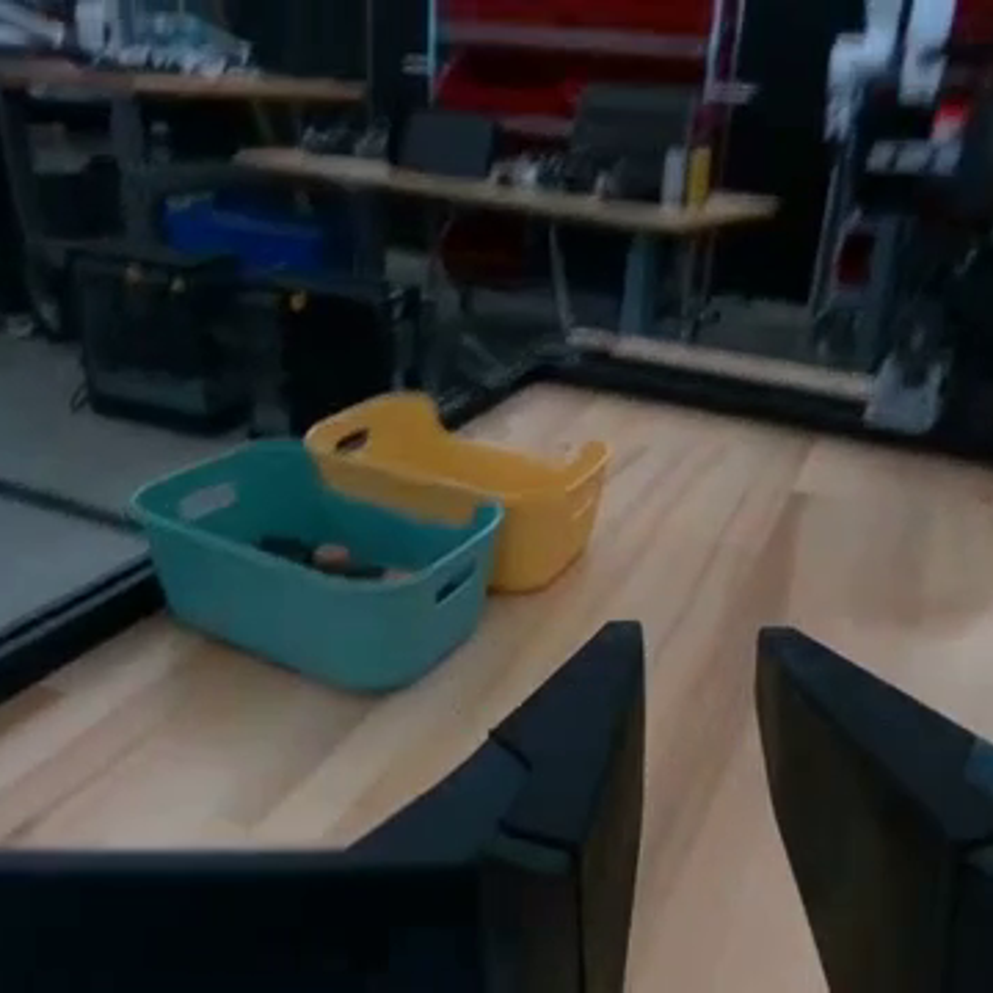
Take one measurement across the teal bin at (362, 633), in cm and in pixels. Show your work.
Actual size ≈ 16.2 cm
Opposite edges: (132, 503), (479, 615)
Size in pixels = √((479 − 132)² + (615 − 503)²) = 365 px
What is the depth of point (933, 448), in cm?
69.5
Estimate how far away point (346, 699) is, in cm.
37.8
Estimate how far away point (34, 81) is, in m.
2.946
